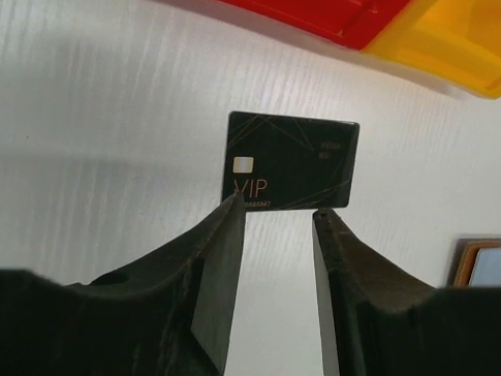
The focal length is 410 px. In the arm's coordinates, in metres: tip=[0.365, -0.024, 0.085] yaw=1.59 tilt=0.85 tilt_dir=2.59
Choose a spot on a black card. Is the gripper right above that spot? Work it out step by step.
Black card: pixel (287, 162)
Spot straight below the gripper: (213, 180)
Gap right in the picture ≈ 0.043 m
Gap up in the picture ≈ 0.005 m
Picture right, in the arm's axes = (cos(yaw), sin(yaw)) = (cos(1.59), sin(1.59)) = (-0.019, 1.000)
Picture up, in the arm's axes = (-sin(yaw), cos(yaw)) = (-1.000, -0.019)
Move = gap right · picture right + gap up · picture up = 0.043 · (-0.019, 1.000) + 0.005 · (-1.000, -0.019) = (-0.006, 0.043) m
New position = tip + move = (0.365, -0.024) + (-0.006, 0.043) = (0.359, 0.019) m
Distance to move = √((-0.006)² + 0.043²) = 0.043 m
Lined up (within 0.02 m)? 0.043 ≥ 0.02, so no
